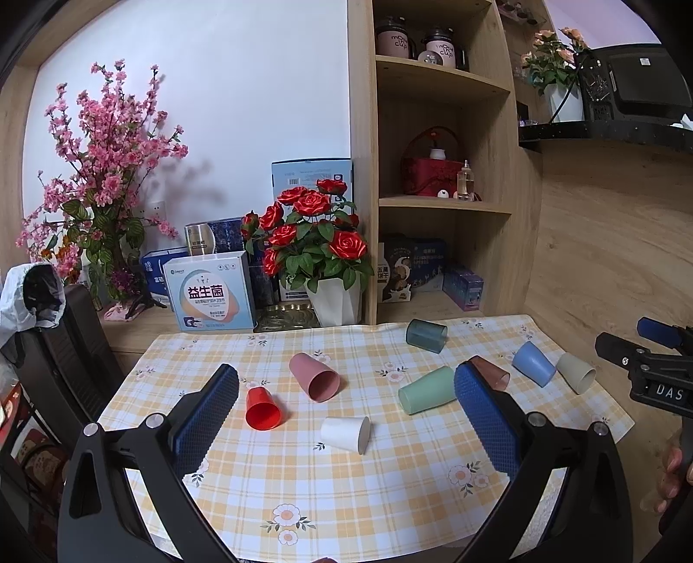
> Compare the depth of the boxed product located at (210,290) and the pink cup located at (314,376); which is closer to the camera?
The closer one is the pink cup.
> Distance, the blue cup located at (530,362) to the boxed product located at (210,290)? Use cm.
89.5 cm or so.
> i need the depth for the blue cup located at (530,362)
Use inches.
It's about 19.3 in away.
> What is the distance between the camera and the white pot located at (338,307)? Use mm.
It's roughly 725 mm from the lens.
